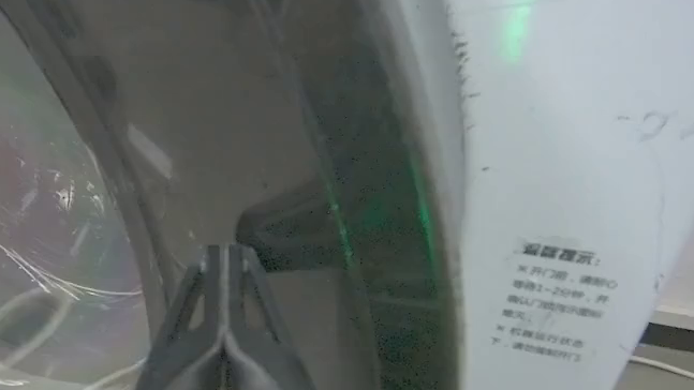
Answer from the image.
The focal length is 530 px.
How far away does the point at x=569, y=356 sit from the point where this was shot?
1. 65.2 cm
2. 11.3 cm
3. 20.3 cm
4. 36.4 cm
3
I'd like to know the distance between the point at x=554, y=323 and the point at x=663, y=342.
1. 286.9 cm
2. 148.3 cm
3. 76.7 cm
3
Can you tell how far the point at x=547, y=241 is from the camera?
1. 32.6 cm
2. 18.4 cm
2
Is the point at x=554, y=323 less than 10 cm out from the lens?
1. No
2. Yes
1
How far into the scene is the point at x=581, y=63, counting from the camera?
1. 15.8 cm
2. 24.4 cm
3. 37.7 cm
1
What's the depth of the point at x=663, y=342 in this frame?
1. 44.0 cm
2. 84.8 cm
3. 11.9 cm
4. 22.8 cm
2
